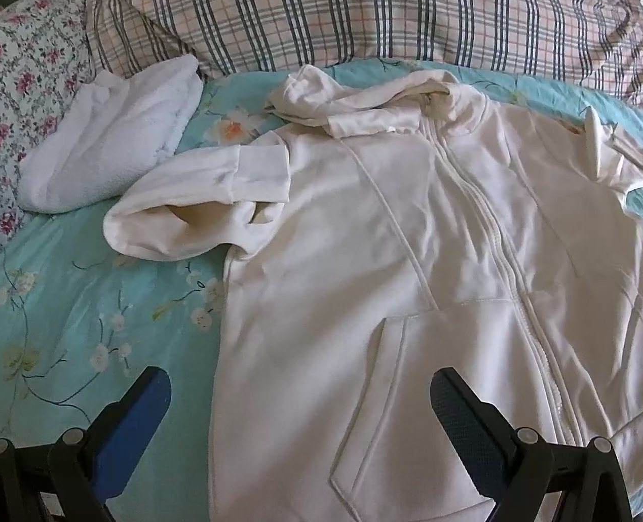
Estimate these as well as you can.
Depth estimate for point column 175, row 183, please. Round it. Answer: ~28 cm
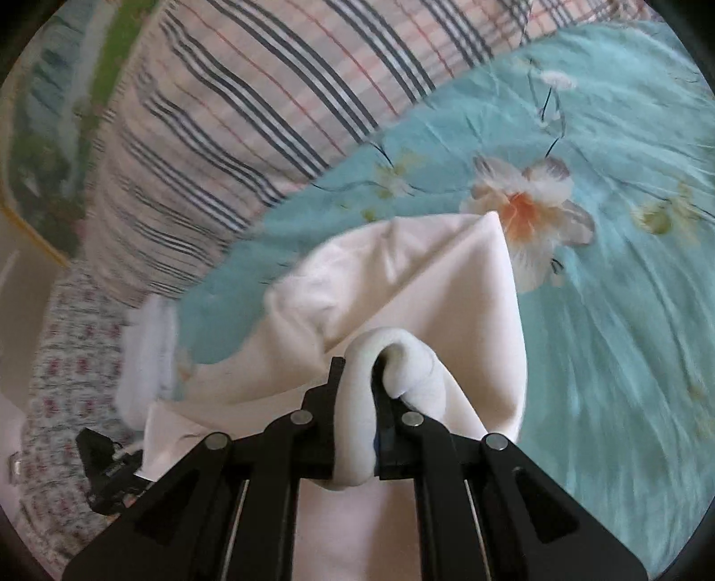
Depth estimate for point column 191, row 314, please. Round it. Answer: ~50 cm
